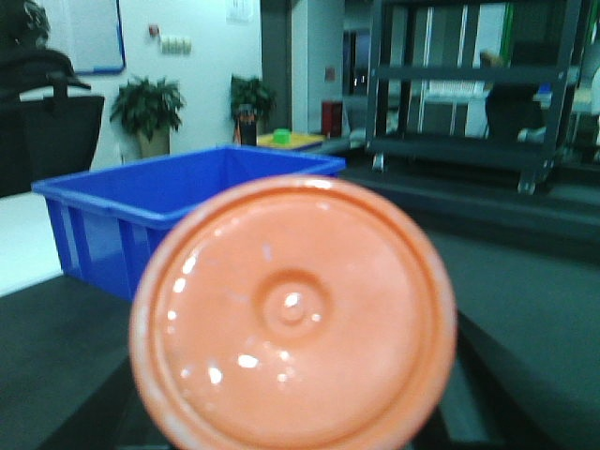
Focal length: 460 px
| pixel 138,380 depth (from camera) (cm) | 8 |
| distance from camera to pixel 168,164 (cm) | 96 |
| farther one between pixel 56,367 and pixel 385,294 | pixel 56,367 |
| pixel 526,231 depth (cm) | 97 |
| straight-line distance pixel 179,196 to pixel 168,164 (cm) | 8 |
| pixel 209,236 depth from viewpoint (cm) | 9 |
